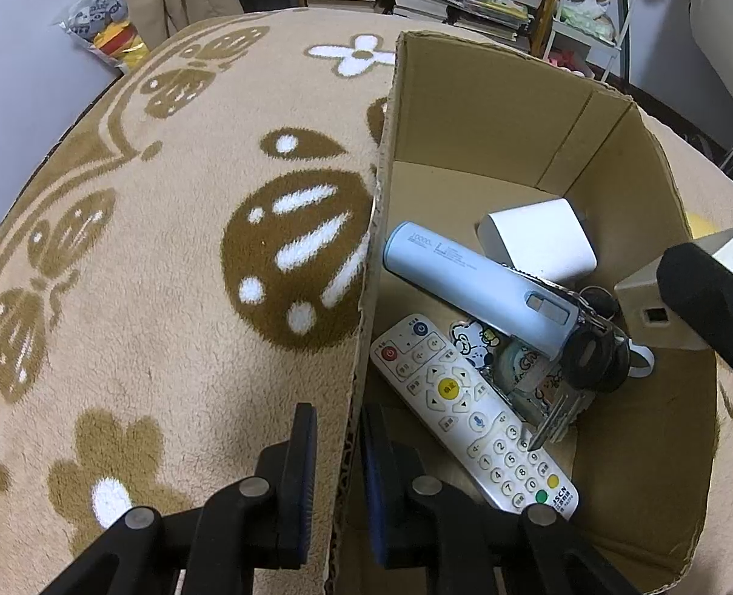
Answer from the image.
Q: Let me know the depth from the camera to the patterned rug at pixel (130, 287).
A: 21.8 centimetres
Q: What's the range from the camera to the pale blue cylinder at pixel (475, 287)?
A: 18.3 centimetres
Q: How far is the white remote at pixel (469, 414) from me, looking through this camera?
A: 17.9 centimetres
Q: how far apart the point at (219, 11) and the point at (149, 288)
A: 100.1 centimetres
